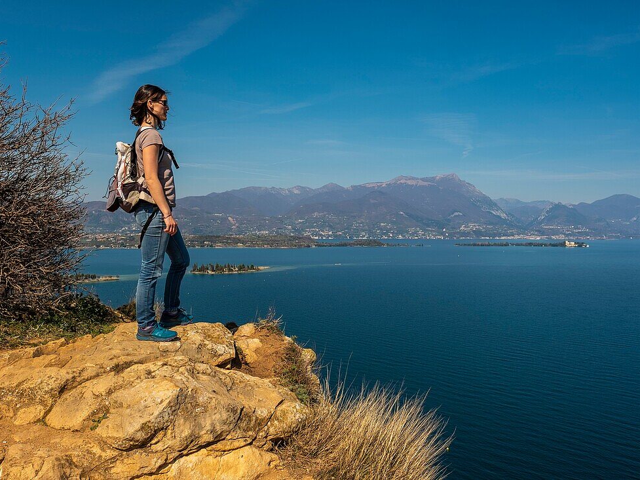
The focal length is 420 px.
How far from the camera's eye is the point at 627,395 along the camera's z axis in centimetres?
2763

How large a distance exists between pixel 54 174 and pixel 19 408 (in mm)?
4884

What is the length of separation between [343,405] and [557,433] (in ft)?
69.2

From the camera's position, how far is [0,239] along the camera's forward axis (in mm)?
6702

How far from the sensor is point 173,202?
5.18 meters

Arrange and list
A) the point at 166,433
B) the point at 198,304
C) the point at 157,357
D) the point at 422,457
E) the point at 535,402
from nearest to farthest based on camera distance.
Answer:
the point at 166,433 < the point at 157,357 < the point at 422,457 < the point at 535,402 < the point at 198,304

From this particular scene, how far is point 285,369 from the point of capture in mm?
6248

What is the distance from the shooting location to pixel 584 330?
4366 cm

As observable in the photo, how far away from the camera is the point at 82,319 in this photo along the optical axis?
7020 mm

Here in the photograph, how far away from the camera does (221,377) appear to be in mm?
4838

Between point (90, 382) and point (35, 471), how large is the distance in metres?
1.02

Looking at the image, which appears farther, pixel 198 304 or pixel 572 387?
pixel 198 304

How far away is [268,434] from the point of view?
4.57 meters

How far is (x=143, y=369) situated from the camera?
450cm

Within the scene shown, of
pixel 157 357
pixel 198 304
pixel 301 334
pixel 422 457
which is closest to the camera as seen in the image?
pixel 157 357

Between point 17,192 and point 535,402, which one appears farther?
point 535,402

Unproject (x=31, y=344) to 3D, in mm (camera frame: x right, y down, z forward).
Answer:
(-3798, 1373, 5549)

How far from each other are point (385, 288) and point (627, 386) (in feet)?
147

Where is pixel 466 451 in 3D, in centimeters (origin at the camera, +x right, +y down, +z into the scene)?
(702, 1018, 2050)

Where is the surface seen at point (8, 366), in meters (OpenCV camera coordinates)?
(-3.49, 1.42, 4.72)

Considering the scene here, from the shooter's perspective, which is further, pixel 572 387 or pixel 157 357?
pixel 572 387

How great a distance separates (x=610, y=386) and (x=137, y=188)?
34.1m

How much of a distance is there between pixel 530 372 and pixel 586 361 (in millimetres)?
6416
